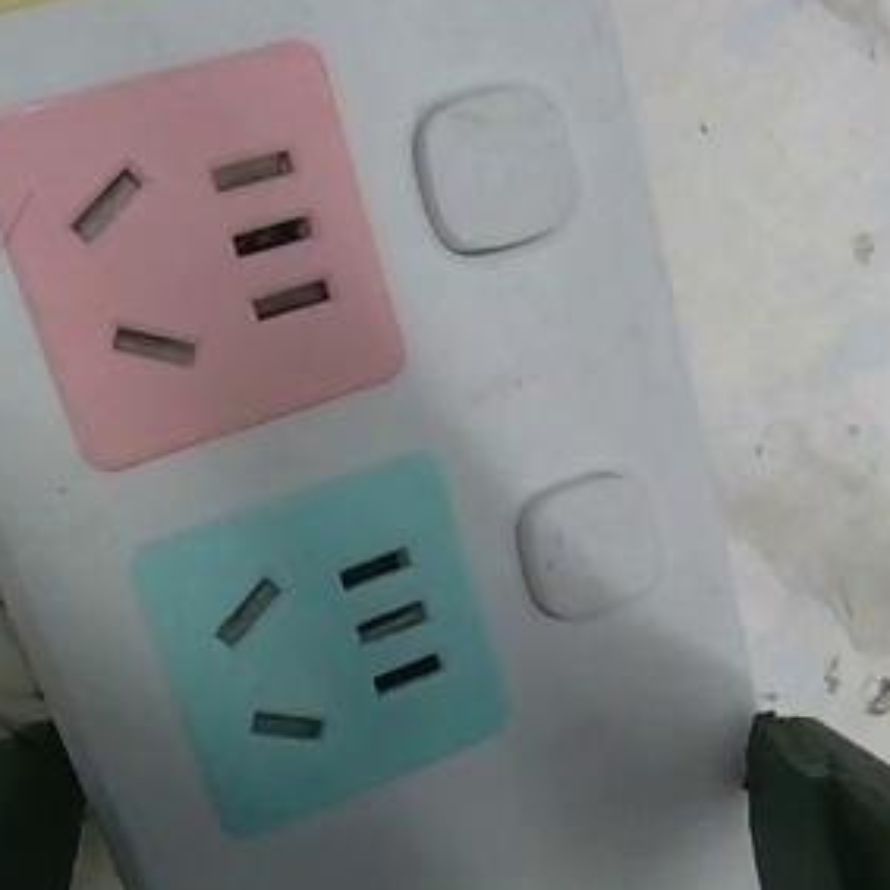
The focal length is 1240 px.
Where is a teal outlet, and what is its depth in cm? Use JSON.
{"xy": [316, 621], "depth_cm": 12.8}
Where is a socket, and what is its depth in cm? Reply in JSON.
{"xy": [196, 262], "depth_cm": 11.7}
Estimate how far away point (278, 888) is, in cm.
13.3
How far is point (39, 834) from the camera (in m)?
0.126
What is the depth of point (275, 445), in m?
0.123
